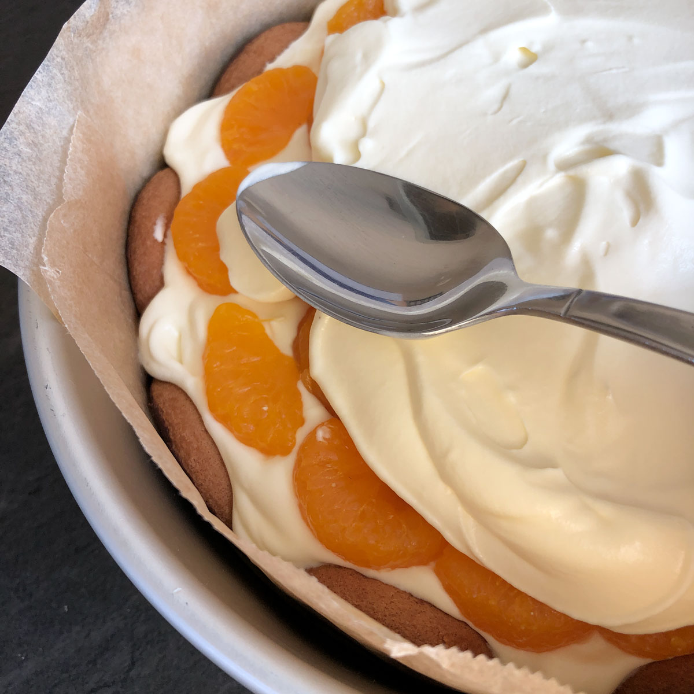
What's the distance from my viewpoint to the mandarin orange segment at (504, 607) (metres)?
Approximately 0.205 meters
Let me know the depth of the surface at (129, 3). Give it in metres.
Approximately 0.249 meters
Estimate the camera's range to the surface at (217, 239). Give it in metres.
Approximately 0.237 meters
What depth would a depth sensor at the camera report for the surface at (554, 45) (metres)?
Approximately 0.238 meters
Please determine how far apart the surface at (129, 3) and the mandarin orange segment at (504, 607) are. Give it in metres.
Approximately 0.169 meters
